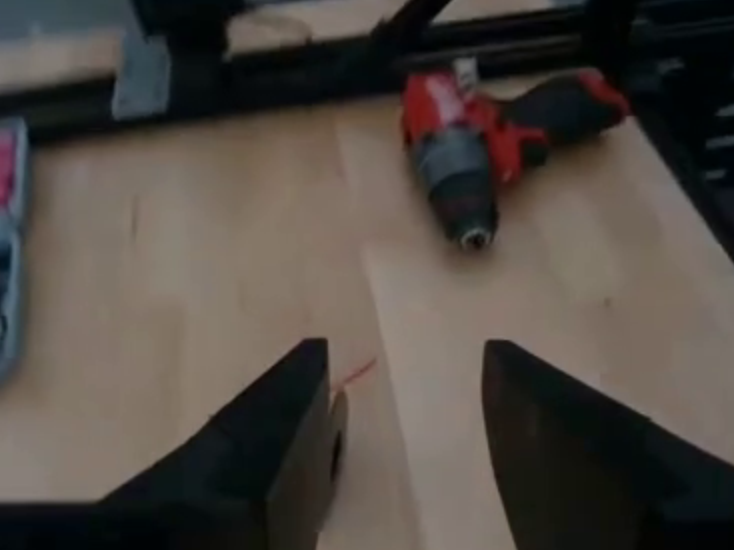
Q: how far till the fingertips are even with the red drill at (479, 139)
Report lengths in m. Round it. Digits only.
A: 0.37
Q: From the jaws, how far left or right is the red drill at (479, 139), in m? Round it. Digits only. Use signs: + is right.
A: 0.08
